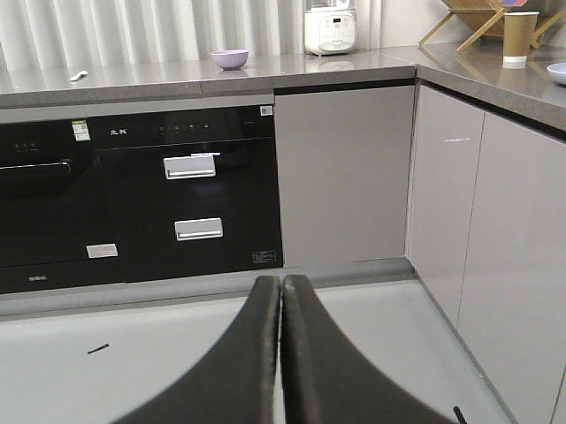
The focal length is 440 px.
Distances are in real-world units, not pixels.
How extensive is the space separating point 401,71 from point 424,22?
733 mm

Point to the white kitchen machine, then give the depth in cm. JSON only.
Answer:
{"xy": [329, 30], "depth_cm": 173.0}

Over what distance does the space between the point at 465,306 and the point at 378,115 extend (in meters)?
0.637

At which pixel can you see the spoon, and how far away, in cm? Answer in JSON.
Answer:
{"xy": [78, 77], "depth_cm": 152.5}

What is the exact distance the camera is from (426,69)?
51.69 inches

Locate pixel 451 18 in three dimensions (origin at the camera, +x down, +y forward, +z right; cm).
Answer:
(-78.3, 193.5, 73.7)

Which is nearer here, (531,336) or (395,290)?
(531,336)

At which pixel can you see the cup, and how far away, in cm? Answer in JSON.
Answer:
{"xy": [521, 37], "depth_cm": 124.7}

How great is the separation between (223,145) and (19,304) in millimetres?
983

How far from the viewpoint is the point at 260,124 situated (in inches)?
56.68

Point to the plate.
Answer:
(557, 72)

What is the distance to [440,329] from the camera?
1.438 metres

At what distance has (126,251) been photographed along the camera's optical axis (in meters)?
1.582

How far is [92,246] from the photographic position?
1.560 metres

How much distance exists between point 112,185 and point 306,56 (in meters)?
0.928

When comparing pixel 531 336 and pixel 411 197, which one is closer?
pixel 531 336

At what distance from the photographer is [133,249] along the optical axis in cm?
158.3

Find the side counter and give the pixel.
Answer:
(495,79)

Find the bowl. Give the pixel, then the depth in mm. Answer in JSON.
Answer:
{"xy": [231, 59], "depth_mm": 1500}

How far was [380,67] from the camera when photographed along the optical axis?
1.403m

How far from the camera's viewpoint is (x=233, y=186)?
152.1 centimetres

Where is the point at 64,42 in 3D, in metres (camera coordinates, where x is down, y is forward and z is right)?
(-0.656, 1.872, -0.927)

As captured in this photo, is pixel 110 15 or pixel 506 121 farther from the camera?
pixel 110 15
